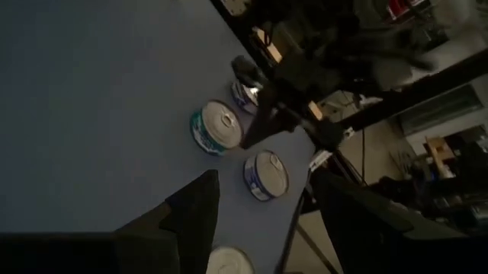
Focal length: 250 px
### If a printer prints this photo starting from its bottom edge, which of the blue-labelled can at (x=245, y=94) or the blue-and-red labelled can at (x=264, y=170) gets printed first?
the blue-and-red labelled can

### If a waterline drawn on the image rose steadily from its bottom edge, which of the blue-labelled can at (x=245, y=94) or the blue-and-red labelled can at (x=264, y=170) would it reach first?
the blue-and-red labelled can

